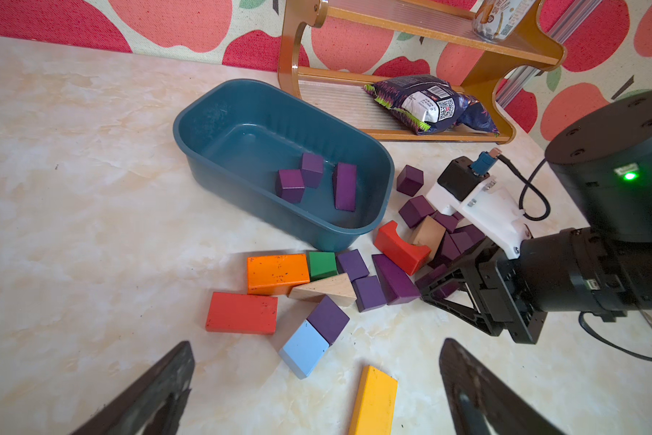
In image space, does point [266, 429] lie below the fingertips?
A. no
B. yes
B
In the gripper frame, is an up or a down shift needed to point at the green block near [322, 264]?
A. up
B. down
B
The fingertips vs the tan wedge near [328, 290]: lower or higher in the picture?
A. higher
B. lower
B
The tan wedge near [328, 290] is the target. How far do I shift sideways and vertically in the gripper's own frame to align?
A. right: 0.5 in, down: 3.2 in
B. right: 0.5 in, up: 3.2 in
A
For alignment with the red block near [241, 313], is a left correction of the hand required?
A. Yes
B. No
A
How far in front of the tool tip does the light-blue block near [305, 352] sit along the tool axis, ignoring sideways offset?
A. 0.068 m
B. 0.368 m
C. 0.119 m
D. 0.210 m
A
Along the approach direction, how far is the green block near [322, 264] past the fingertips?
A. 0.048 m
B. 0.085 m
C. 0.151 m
C
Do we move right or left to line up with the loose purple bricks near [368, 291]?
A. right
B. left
A
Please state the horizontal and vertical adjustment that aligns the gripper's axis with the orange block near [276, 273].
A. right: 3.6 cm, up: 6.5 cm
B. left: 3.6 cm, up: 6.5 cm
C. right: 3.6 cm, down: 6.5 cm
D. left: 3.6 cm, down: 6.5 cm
D
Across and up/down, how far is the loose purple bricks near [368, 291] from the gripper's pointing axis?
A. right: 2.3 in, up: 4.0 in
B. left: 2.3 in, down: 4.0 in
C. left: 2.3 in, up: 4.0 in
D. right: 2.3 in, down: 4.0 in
D
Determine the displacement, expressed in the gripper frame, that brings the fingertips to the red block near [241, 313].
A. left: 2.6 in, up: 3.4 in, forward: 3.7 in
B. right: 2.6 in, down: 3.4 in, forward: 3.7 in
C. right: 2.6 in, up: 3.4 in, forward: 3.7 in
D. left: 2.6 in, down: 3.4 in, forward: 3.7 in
D
